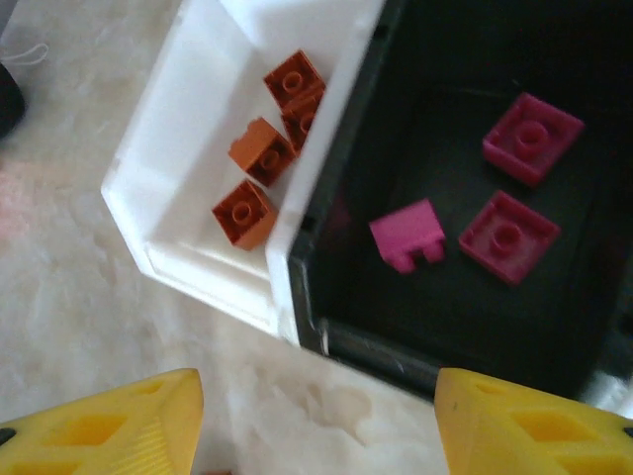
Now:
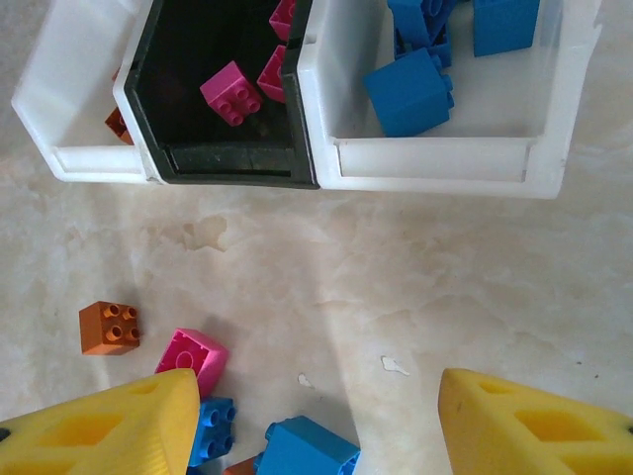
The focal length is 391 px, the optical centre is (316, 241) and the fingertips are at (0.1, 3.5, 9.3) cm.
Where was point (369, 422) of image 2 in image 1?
out of view
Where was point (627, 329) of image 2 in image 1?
out of view
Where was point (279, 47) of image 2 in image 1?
[501, 194]
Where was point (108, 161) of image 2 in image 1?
[222, 291]
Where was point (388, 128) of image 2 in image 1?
out of view
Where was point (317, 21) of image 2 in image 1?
out of view
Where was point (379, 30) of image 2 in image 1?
out of view
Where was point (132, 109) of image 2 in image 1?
[290, 278]
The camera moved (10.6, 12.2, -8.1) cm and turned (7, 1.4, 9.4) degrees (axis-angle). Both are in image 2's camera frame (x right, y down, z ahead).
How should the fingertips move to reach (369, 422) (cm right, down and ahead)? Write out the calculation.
In image 1: out of view, so can't triangulate
Depth by eye ≈ 20.7 cm
Right of the camera = (x - centre x) · depth / focal length = (369 - 316) · 20.7 / 391 = 2.8 cm
Down from the camera = (y - centre y) · depth / focal length = (422 - 241) · 20.7 / 391 = 9.6 cm
Offset = (right, down, depth) - fingertips = (2.8, 9.6, 20.7) - (0.1, 3.5, 9.3) = (2.7, 6.1, 11.4) cm
Between the fingers? no
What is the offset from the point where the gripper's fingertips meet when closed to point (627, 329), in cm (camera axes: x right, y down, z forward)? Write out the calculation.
In image 1: out of view, so can't triangulate
Depth by eye ≈ 17.6 cm
Right of the camera ≈ 14.2 cm
Down from the camera ≈ 4.0 cm
Offset = (right, down, depth) - fingertips = (14.2, 4.0, 17.6) - (0.1, 3.5, 9.3) = (14.1, 0.5, 8.3) cm
Between the fingers? no
